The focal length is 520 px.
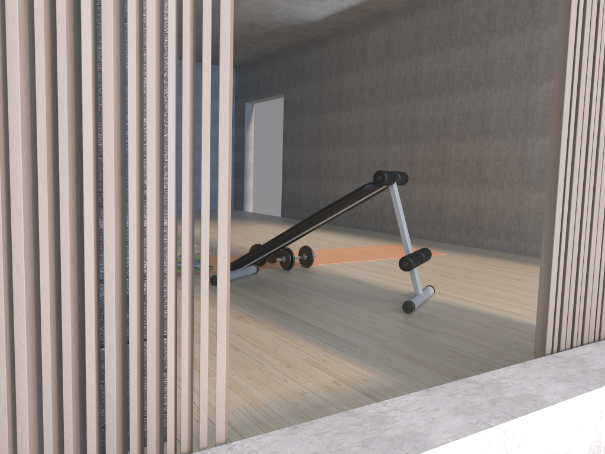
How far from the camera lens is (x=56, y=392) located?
29.7 inches

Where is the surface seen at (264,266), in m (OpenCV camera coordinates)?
(-0.29, 0.30, 4.06)

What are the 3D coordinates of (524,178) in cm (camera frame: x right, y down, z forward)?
(213, -47, 503)

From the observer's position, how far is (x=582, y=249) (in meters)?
1.44

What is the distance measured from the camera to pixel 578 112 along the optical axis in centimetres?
137

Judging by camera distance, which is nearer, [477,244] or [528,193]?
[528,193]

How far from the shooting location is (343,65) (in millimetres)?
7359

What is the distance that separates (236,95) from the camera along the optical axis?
10252 millimetres

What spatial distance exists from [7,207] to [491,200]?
520 centimetres

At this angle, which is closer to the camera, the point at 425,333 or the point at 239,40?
the point at 425,333

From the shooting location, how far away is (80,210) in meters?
0.77

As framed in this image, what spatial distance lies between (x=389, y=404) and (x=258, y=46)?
8.16 metres

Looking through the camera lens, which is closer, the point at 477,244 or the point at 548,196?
the point at 548,196

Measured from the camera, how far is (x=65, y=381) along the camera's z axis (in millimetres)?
747

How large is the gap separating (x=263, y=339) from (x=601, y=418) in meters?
1.38

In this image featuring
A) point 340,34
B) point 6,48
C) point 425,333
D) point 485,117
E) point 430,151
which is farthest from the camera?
point 340,34

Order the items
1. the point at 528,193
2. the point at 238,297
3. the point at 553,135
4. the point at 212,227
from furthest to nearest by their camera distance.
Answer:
the point at 212,227 → the point at 528,193 → the point at 238,297 → the point at 553,135

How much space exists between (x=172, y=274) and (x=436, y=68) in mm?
5696

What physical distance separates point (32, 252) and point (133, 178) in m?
0.17

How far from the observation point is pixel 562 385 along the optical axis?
1.16 meters

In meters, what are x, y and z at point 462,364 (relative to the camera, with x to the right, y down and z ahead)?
(0.62, 0.53, 2.02)

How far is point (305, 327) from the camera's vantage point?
247 centimetres

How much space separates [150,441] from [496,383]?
750 millimetres
